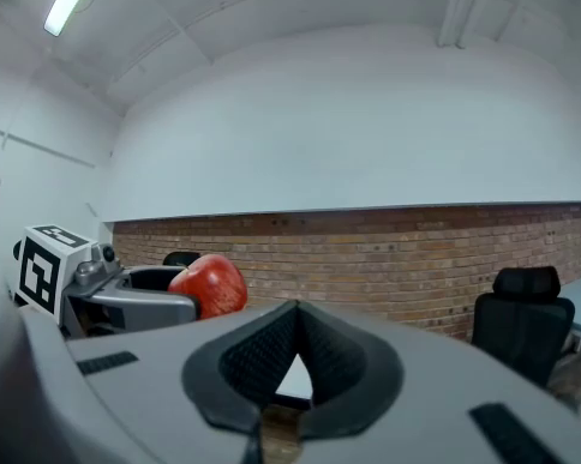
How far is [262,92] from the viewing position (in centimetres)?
111.7

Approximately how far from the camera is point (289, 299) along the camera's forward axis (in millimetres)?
1111

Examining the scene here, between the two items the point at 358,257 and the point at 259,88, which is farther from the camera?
the point at 259,88

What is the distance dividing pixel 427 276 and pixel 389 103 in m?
1.07

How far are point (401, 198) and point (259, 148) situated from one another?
35.24 inches

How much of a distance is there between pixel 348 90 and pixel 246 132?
741 mm

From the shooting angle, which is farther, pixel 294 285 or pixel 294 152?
pixel 294 285

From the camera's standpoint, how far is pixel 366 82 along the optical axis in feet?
2.97

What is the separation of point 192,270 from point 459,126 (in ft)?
4.61

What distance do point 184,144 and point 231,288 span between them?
160.8 centimetres

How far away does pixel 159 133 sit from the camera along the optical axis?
144.8 centimetres

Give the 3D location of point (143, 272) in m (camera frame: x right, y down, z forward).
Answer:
(-0.182, 0.053, 0.194)

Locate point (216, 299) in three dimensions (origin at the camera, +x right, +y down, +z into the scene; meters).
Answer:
(-0.065, 0.060, 0.154)

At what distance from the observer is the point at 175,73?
145.5 centimetres

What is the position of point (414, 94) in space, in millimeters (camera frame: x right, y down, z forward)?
(781, -873, 808)

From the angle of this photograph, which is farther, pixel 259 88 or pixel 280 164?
pixel 259 88

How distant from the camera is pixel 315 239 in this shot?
1.09 m

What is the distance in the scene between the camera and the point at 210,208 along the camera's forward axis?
1169 mm

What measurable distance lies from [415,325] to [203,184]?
164.8 cm

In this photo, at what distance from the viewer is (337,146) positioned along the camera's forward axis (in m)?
0.94

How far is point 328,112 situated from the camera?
96.8 cm
